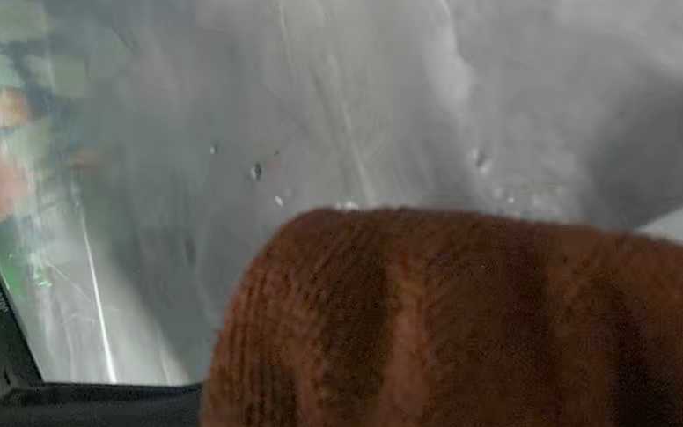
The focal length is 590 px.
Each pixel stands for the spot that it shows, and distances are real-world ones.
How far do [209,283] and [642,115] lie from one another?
128 millimetres

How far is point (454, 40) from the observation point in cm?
10.5

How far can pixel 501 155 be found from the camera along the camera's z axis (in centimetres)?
10.1

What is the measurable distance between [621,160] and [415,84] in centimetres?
4.0

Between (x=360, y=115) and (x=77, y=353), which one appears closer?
(x=360, y=115)

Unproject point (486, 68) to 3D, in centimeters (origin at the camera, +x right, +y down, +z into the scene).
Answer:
(2.5, -2.3, 10.0)

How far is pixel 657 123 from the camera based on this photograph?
82mm

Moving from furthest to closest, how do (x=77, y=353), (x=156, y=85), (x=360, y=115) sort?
(x=77, y=353), (x=156, y=85), (x=360, y=115)

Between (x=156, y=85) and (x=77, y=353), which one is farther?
(x=77, y=353)

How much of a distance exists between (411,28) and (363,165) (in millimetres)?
28

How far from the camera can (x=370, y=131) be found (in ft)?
0.400

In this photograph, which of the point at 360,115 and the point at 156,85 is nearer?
the point at 360,115

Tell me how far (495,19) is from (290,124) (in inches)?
2.27

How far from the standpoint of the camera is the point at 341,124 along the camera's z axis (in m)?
0.128

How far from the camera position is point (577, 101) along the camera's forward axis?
0.090 metres

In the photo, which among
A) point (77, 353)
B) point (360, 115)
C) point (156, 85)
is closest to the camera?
point (360, 115)

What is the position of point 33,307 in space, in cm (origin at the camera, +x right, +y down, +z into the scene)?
(-15.8, 4.5, 31.1)

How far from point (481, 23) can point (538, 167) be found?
2.5cm

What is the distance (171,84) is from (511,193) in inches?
4.63

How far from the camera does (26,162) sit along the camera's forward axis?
0.290 metres

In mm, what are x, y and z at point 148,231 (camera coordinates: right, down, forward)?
(-64, 5, 202)

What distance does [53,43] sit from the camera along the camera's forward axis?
247 mm

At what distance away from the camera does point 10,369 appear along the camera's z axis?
1.117ft
